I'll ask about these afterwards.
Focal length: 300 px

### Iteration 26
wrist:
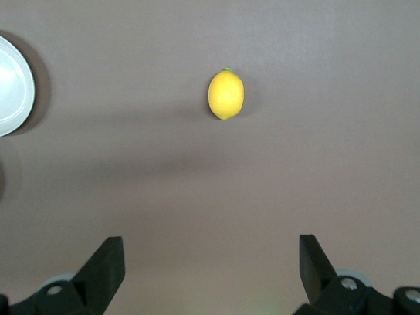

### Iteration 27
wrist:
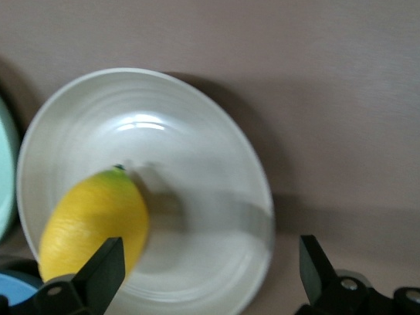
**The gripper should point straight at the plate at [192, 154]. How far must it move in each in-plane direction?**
1.6 centimetres to the left, 3.8 centimetres up

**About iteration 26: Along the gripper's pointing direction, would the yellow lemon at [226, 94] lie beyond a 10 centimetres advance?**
yes

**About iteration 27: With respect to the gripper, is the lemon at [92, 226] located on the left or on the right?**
left

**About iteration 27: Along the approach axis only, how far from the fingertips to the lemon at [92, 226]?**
roughly 1.8 centimetres

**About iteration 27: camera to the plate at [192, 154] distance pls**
roughly 20.8 centimetres

